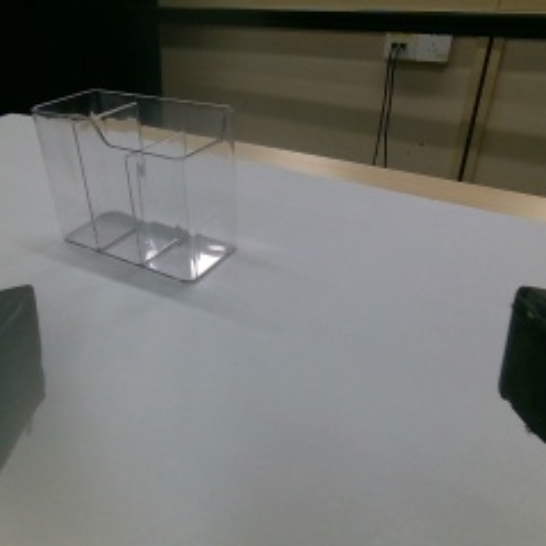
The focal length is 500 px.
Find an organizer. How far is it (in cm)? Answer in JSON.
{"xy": [155, 199], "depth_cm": 29.9}
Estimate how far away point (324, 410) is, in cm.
22.9
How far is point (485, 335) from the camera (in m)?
0.27
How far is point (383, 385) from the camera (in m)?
0.24
